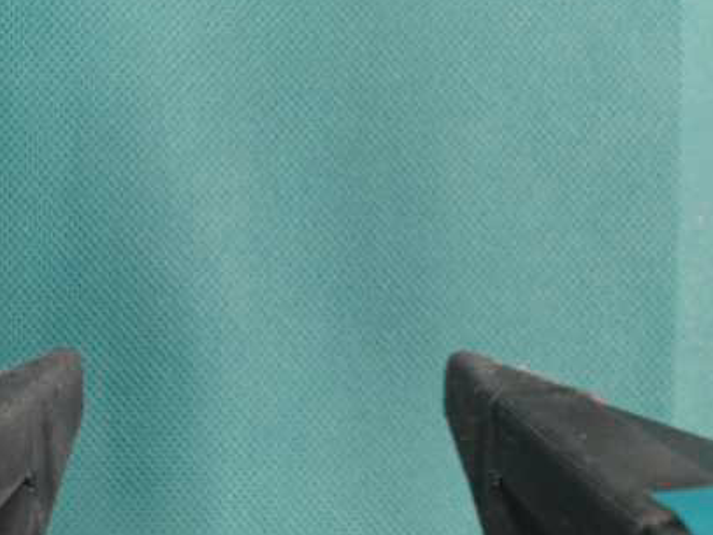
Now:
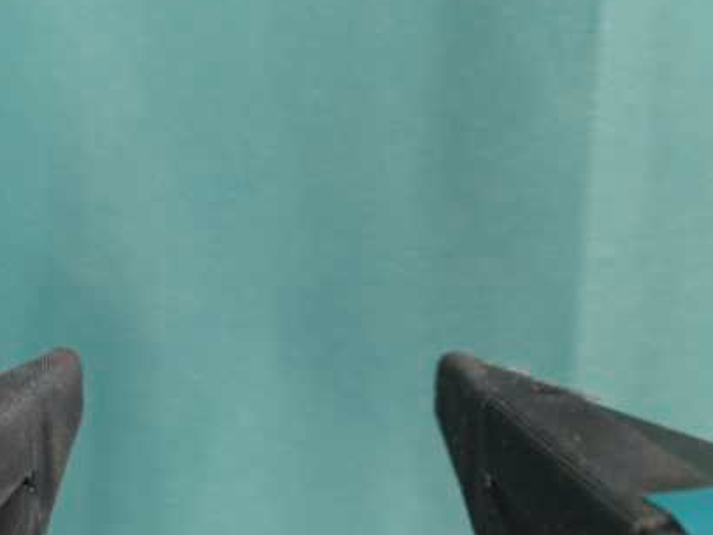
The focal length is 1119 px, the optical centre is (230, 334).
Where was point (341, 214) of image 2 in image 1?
[431, 188]
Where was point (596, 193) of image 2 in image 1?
[694, 152]
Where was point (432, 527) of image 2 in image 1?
hidden
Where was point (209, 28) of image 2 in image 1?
[287, 7]
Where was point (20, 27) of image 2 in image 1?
[97, 18]
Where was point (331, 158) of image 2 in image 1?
[418, 132]
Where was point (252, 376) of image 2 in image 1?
[348, 357]
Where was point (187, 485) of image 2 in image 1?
[288, 471]
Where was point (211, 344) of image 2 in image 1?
[306, 327]
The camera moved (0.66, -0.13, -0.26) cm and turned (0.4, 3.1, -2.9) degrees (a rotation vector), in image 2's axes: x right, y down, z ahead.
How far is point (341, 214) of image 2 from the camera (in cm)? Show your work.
In image 1: (431, 188)
Lens distortion: small
Without the rotation = (431, 188) rotated by (-0.4, -3.1, 2.9) degrees = (376, 206)
Shift in x = 376 − 341 = 35 px
Pixels from centre = 376 − 230 = 146 px
Depth = (focal length × move right − pixels from centre × move ahead) ÷ shift = (1119 × 0.66 − 146 × (-0.26)) ÷ 35 = (738.54 − (-37.96)) ÷ 35 = 776.5 ÷ 35 = 22.2 cm
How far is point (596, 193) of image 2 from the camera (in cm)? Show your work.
In image 1: (694, 152)
Lens distortion: small
Without the rotation = (694, 152) rotated by (-0.4, -3.1, 2.9) degrees = (632, 185)
Shift in x = 632 − 596 = 36 px
Pixels from centre = 632 − 230 = 402 px
Depth = (focal length × move right − pixels from centre × move ahead) ÷ shift = (1119 × 0.66 − 402 × (-0.26)) ÷ 36 = (738.54 − (-104.52)) ÷ 36 = 843.06 ÷ 36 = 23.4 cm
